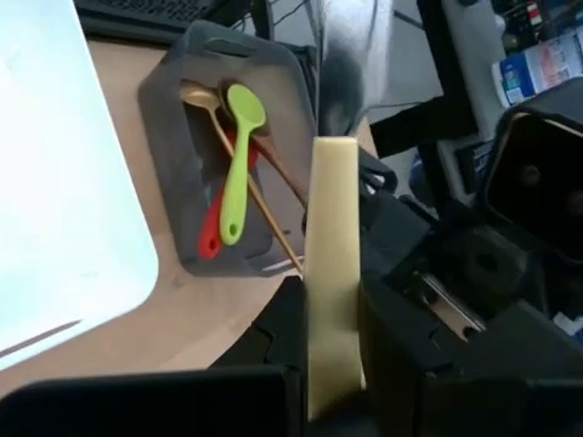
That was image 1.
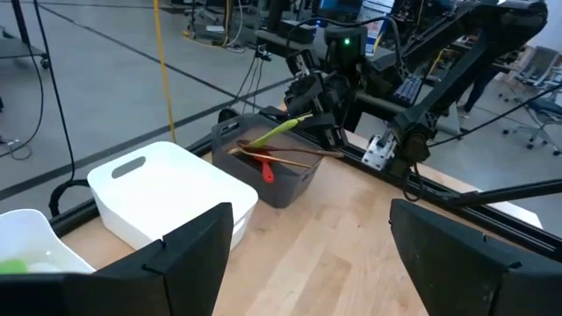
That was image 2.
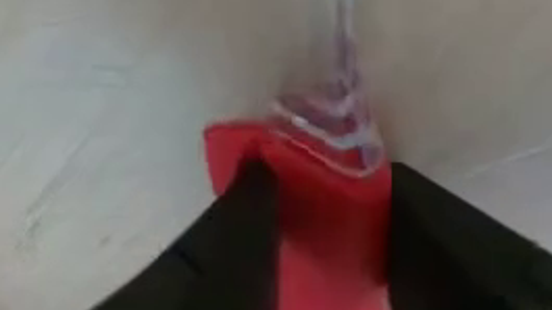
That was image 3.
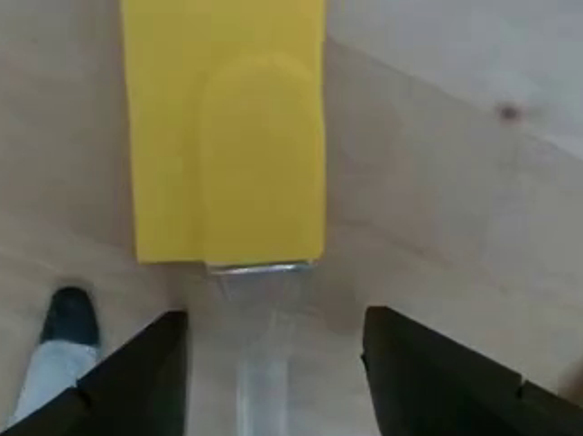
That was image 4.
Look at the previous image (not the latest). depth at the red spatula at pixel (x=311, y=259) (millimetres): 102
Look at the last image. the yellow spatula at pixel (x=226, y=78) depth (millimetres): 87
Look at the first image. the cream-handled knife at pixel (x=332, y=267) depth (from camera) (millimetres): 95
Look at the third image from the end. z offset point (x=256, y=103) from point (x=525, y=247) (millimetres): 2385
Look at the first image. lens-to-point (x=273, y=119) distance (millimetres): 411
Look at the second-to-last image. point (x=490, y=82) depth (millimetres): 97
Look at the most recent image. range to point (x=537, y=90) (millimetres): 108
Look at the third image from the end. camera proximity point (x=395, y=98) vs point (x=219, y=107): point (x=395, y=98)
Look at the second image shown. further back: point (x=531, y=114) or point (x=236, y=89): point (x=531, y=114)
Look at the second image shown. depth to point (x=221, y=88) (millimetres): 3059
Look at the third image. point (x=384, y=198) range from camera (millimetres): 95
